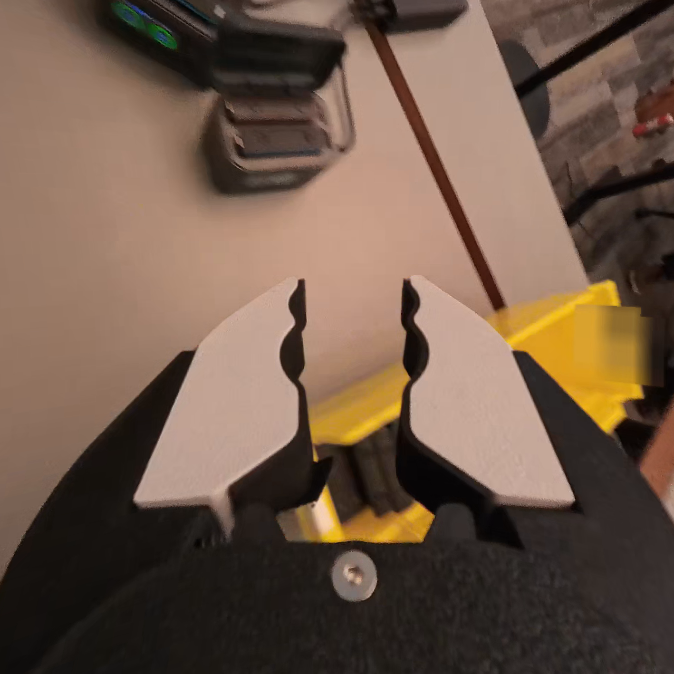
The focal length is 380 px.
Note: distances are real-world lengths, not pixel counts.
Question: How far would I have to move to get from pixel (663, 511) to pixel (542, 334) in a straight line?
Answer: 35 centimetres.

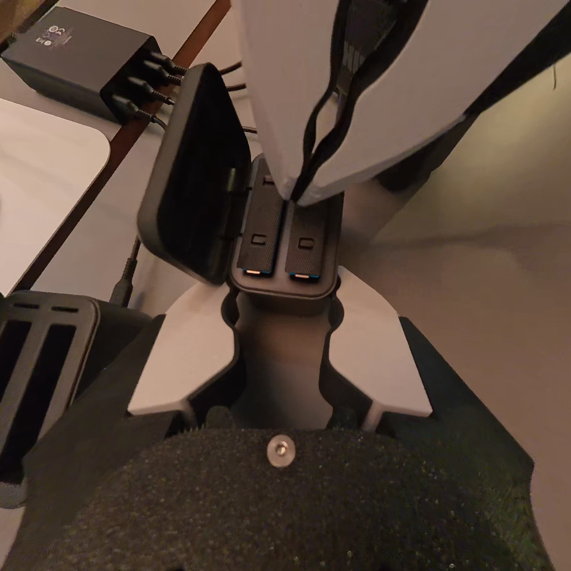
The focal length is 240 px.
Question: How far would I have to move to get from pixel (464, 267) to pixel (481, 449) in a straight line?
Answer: 13 centimetres.

